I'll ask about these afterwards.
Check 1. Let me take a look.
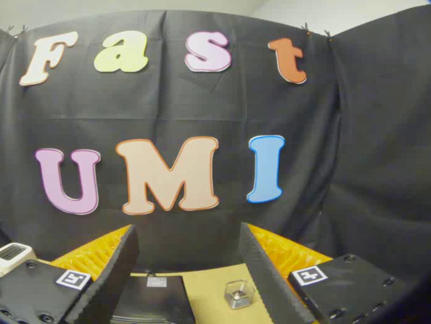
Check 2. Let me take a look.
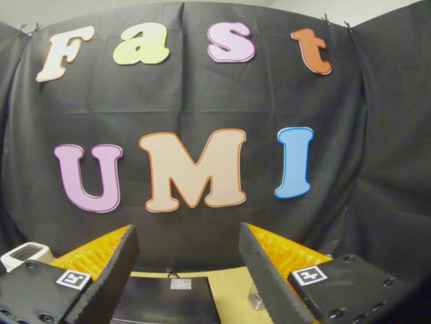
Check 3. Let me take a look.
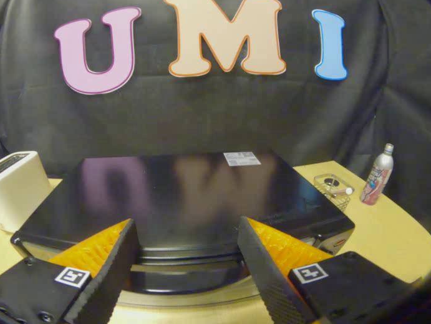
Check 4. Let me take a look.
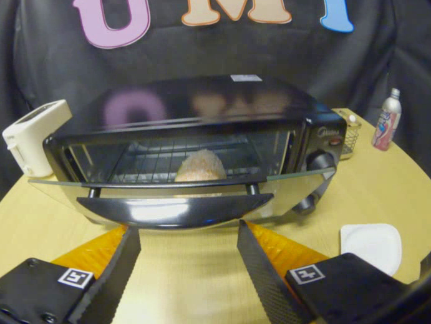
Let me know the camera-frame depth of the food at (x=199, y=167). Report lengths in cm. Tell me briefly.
Around 21.3 centimeters.
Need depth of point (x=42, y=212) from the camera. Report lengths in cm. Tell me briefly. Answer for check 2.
Roughly 62.1 centimeters.
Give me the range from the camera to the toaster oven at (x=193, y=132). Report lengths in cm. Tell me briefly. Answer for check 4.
Close to 16.5 centimeters.
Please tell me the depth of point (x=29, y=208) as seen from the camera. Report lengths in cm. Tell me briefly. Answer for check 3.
Its depth is about 31.7 centimeters.
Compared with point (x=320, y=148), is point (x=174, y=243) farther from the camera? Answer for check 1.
No
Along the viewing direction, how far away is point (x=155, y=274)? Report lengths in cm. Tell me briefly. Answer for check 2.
Maybe 69.1 centimeters.
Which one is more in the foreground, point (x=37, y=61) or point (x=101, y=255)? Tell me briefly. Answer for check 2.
Point (x=101, y=255) is nearer the lens.
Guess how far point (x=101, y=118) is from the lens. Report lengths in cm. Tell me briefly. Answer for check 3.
Approximately 53.4 centimeters.
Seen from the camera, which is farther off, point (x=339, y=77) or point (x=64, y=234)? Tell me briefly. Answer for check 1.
Point (x=339, y=77) is further away.
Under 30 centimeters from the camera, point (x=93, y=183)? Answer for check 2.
No
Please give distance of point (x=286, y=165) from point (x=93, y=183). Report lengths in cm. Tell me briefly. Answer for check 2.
Straight line: 70.8 centimeters.
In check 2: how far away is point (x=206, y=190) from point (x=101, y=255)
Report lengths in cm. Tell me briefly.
Close to 59.9 centimeters.
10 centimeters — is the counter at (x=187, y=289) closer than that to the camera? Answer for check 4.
No
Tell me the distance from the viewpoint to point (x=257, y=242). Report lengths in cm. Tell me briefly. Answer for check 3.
Approximately 11.4 centimeters.
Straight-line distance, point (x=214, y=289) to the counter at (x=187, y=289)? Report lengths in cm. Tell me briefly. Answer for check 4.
Close to 3.3 centimeters.
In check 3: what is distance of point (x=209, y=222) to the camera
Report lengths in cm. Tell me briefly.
Maybe 17.6 centimeters.
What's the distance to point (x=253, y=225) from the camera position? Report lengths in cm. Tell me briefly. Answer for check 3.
About 13.9 centimeters from the camera.
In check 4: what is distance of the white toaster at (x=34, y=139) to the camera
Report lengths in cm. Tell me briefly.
It's about 32.6 centimeters away.
